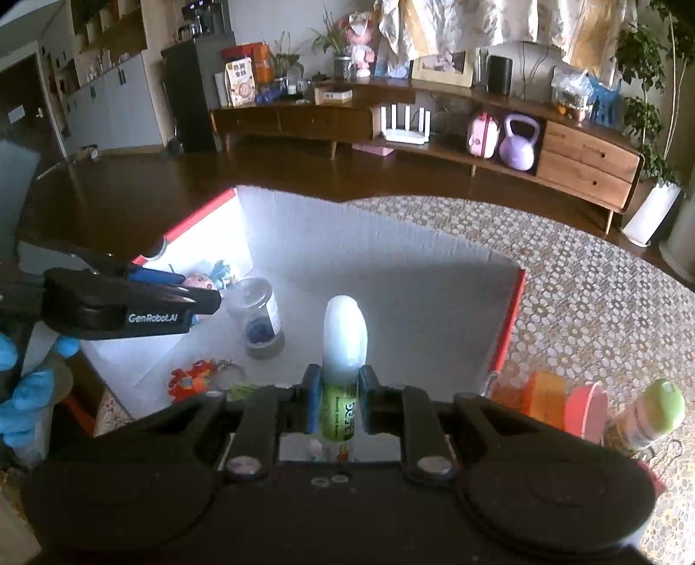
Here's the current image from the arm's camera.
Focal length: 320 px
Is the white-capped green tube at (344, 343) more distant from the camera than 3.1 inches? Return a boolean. True
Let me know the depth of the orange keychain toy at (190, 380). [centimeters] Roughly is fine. 26 centimeters.
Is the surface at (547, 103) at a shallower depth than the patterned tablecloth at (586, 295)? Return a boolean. False
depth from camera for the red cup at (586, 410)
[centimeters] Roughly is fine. 17 centimeters.
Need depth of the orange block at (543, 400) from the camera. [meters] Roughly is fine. 0.21 meters.
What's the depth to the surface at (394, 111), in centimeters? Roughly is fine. 151 centimeters.
